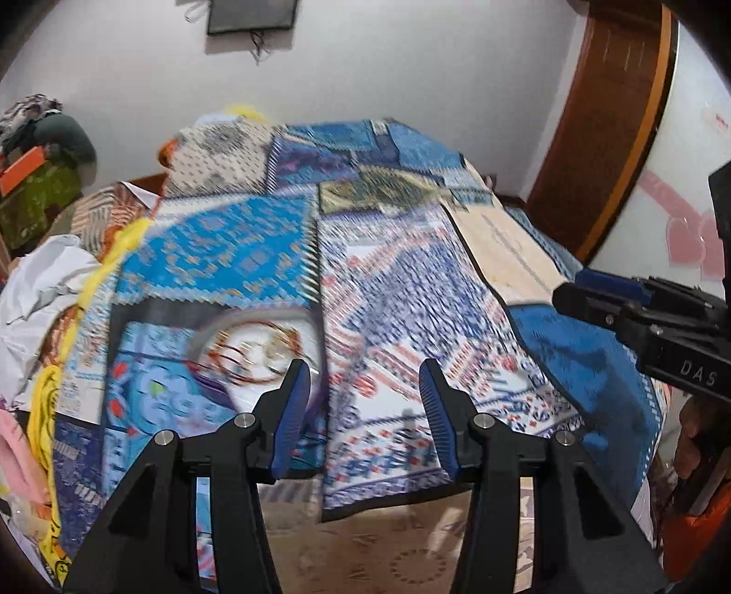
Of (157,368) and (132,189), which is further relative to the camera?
(132,189)

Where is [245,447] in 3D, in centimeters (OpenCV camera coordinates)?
(-3.3, 4.2, 6.6)

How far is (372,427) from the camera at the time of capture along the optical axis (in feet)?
0.474

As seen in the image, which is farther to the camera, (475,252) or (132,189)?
(132,189)

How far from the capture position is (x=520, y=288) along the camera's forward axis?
257 mm

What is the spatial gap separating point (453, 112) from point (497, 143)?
451 millimetres

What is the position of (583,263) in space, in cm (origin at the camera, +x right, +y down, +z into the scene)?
(102.9, -15.5, 104.3)

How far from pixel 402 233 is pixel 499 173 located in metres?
1.969

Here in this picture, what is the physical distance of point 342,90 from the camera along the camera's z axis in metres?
1.144

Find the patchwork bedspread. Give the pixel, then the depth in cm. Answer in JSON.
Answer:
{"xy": [388, 284], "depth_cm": 25.8}

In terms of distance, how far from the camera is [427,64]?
3.650 ft

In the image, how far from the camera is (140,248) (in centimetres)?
23.7

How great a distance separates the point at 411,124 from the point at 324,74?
580mm

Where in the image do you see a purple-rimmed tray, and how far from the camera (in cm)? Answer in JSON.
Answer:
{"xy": [212, 385], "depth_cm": 15.4}

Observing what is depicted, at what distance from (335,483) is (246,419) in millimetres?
79

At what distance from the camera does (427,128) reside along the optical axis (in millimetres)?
1427

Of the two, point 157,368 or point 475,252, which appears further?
point 475,252

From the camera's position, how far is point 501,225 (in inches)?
15.89

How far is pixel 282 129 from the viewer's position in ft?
1.956
